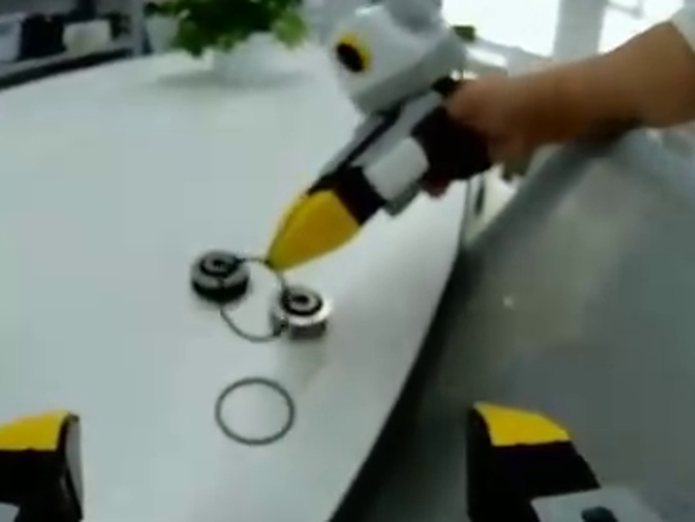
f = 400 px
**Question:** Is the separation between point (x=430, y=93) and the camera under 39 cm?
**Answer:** Yes

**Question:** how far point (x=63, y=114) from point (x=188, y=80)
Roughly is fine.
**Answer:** Approx. 35 cm

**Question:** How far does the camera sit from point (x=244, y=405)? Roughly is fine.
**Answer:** Approx. 22 cm

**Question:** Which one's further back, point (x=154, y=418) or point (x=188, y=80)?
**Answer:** Point (x=188, y=80)

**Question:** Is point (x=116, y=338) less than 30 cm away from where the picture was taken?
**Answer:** Yes

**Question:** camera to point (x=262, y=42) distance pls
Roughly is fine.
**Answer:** Approx. 83 cm

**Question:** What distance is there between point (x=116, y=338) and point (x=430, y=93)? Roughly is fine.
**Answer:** Approx. 25 cm

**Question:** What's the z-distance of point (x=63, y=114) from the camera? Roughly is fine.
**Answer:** Approx. 59 cm

